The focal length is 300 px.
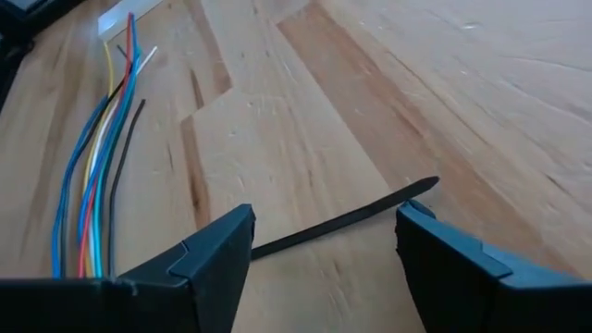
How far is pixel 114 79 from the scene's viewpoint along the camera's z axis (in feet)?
0.864

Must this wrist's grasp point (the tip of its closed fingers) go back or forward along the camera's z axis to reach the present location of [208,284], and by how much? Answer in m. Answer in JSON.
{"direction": "back", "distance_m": 0.046}

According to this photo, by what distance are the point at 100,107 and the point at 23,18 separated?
0.341 metres

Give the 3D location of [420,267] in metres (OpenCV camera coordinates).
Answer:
(0.035, 0.028, 0.084)

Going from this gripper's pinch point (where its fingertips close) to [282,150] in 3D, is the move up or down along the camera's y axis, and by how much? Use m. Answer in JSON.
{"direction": "up", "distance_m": 0.027}

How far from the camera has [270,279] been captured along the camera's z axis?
0.119m

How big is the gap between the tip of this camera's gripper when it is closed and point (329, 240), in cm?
1.3

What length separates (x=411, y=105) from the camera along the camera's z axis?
0.427 feet

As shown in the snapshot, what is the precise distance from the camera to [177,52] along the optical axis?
0.240m

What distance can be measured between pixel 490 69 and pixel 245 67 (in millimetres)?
135

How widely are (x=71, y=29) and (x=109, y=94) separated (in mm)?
224

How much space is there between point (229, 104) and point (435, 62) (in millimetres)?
113

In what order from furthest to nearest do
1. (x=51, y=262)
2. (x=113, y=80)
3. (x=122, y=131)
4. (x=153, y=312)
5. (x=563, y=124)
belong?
(x=113, y=80) → (x=122, y=131) → (x=51, y=262) → (x=563, y=124) → (x=153, y=312)

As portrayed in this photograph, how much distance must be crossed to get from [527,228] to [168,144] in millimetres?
181

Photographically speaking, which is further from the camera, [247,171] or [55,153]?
[55,153]

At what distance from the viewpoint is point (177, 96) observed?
20.9cm

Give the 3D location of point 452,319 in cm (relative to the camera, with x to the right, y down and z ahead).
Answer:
(3.7, 3.6, 7.0)

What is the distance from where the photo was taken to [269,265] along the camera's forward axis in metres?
0.121

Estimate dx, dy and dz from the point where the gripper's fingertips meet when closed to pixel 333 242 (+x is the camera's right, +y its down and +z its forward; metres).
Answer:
(0.004, 0.011, 0.006)

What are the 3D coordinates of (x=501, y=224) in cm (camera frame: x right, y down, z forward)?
(6.7, 1.8, 9.6)

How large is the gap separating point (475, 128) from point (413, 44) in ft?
0.184

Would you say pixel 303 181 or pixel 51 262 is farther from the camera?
pixel 51 262

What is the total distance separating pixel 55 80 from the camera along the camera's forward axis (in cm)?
32.0

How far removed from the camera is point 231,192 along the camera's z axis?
14.8cm

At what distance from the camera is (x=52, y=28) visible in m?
0.423

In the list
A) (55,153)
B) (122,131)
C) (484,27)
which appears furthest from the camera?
(55,153)

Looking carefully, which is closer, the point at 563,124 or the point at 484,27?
the point at 563,124
